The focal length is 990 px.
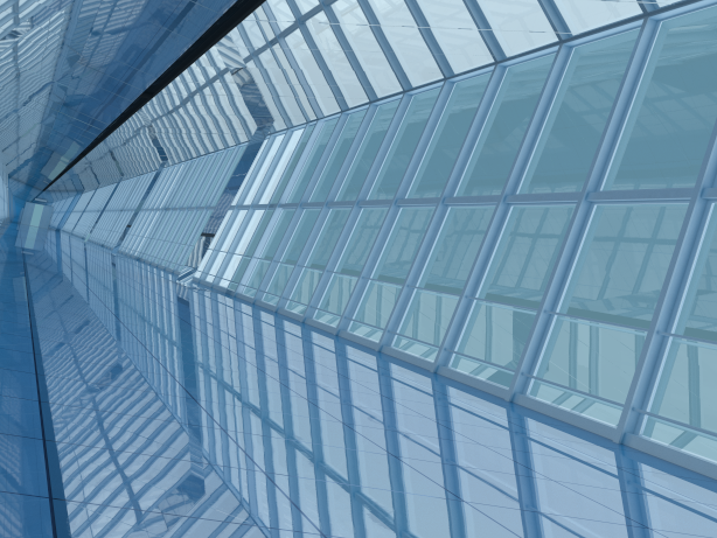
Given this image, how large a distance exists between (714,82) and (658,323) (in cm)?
3816

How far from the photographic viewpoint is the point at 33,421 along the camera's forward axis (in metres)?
5.10

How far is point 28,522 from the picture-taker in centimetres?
351

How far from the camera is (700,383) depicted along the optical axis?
4258cm

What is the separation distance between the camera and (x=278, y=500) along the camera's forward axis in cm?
459

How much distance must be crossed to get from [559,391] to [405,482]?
3316 cm

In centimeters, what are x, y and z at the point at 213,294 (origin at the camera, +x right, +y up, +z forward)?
(-323, -53, 2322)

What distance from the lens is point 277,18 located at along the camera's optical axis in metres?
11.5

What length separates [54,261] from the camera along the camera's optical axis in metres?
24.1

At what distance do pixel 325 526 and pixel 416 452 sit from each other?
237cm

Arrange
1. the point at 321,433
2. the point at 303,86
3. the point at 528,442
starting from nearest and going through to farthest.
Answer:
the point at 321,433
the point at 528,442
the point at 303,86

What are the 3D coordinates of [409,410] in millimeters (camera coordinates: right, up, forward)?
(390, -1045, 8726)

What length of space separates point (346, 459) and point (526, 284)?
102 feet

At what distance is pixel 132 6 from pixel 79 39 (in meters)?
3.96

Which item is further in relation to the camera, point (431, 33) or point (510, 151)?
point (510, 151)

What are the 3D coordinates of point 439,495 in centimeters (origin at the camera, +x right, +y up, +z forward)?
(38, -102, 543)

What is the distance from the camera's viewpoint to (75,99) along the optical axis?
2398cm

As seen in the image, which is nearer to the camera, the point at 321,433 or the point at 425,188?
the point at 321,433

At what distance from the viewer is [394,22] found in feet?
39.1

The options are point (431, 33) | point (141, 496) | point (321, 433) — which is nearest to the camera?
point (141, 496)

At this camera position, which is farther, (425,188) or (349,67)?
(425,188)

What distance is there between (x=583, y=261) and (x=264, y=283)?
18943 mm

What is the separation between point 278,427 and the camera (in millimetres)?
6461
